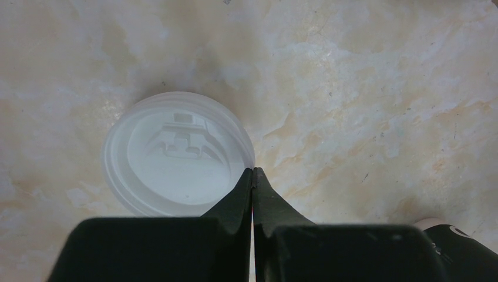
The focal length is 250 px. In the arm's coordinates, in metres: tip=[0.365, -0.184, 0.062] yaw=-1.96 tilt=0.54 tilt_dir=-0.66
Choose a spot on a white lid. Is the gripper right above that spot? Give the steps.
White lid: pixel (177, 155)
Where the gripper would land: (249, 164)
Offset right in the image: about -0.046 m
Offset up in the image: about 0.003 m
Image right, in the arm's axes = (cos(yaw), sin(yaw)) = (cos(-1.96), sin(-1.96)) = (-0.379, -0.925)
Image up, in the arm's axes = (-sin(yaw), cos(yaw)) = (0.925, -0.379)
Move = offset right * image right + offset up * image up = -0.046 * (-0.379, -0.925) + 0.003 * (0.925, -0.379) = (0.020, 0.041) m
Goal = tip + move = (0.365, -0.184) + (0.020, 0.041) = (0.385, -0.143) m
Distance to move = sqrt(0.020^2 + 0.041^2) = 0.046 m
Lined up (within 0.02 m)? 0.046 >= 0.02, so no
